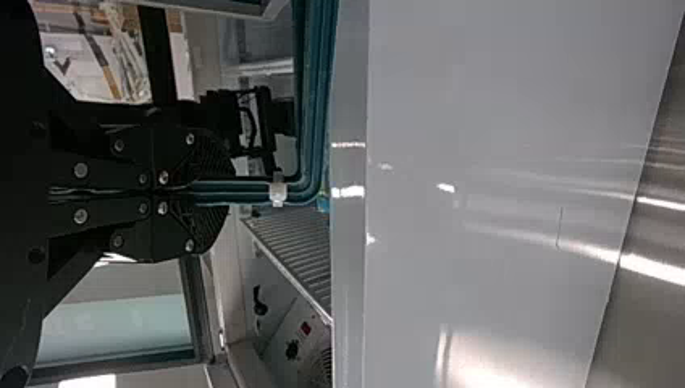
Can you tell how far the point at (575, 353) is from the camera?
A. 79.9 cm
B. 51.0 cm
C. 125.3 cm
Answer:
B
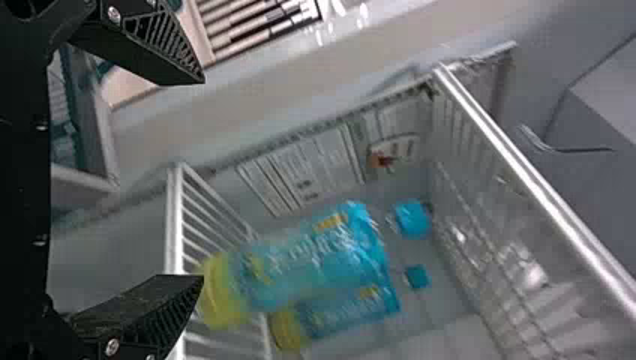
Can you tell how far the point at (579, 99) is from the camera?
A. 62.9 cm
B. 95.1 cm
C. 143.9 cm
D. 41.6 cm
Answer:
D
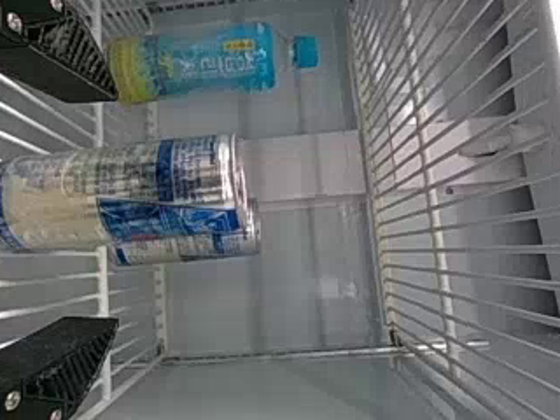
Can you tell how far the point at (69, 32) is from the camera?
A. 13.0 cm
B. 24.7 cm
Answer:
A
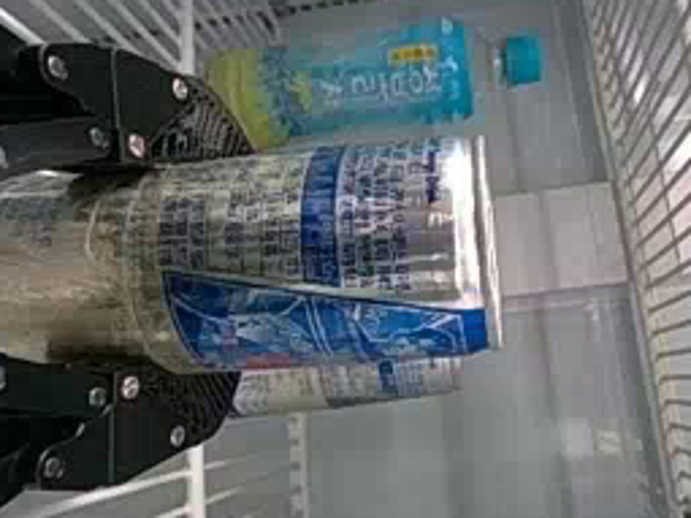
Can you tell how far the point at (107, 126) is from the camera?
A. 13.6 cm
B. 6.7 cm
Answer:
A
